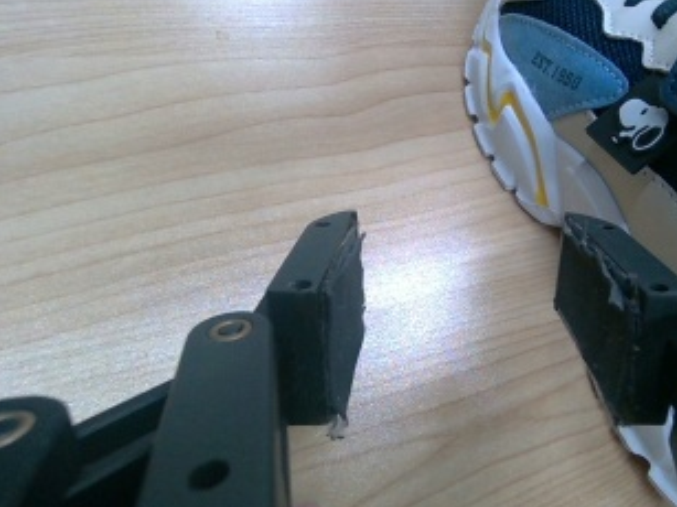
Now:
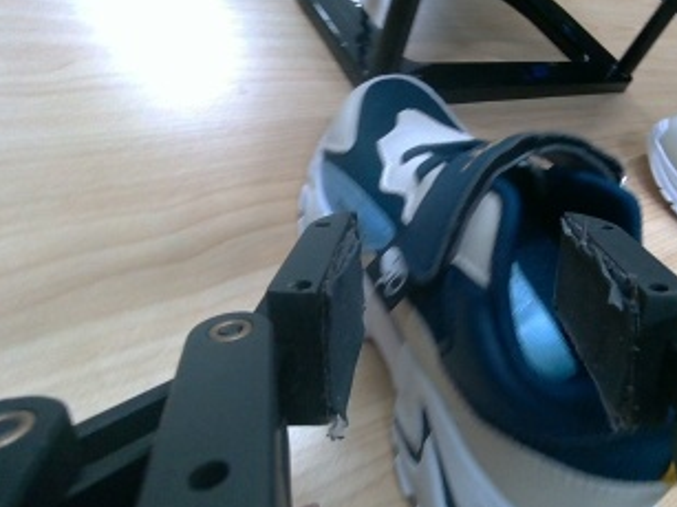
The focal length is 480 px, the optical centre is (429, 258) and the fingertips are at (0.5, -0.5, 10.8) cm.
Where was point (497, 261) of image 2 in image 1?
out of view
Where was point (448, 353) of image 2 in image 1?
out of view
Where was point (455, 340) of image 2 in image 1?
out of view
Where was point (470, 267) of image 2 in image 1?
out of view
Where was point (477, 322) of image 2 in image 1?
out of view
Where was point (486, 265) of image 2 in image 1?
out of view
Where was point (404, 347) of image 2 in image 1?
[627, 228]
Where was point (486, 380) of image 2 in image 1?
out of view
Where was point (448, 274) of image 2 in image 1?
out of view
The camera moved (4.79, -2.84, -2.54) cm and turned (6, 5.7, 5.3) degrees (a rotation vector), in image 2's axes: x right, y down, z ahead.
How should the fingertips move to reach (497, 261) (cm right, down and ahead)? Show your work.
Match in image 1: out of view, so can't triangulate
Depth ≈ 12.1 cm
Right of the camera = (x - centre x) × depth / focal length = (497 - 429) × 12.1 / 480 = 1.7 cm
Down from the camera = (y - centre y) × depth / focal length = (261 - 258) × 12.1 / 480 = 0.1 cm
Offset = (right, down, depth) - fingertips = (1.7, 0.1, 12.1) - (0.5, -0.5, 10.8) = (1.2, 0.6, 1.3) cm
If I closed now, would that point be between the fingertips? maybe
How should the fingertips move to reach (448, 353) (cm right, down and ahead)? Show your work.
Match in image 1: out of view, so can't triangulate
Depth ≈ 13.7 cm
Right of the camera = (x - centre x) × depth / focal length = (448 - 429) × 13.7 / 480 = 0.5 cm
Down from the camera = (y - centre y) × depth / focal length = (353 - 258) × 13.7 / 480 = 2.7 cm
Offset = (right, down, depth) - fingertips = (0.5, 2.7, 13.7) - (0.5, -0.5, 10.8) = (0.0, 3.2, 2.9) cm
If I closed now, would that point be between the fingertips? no
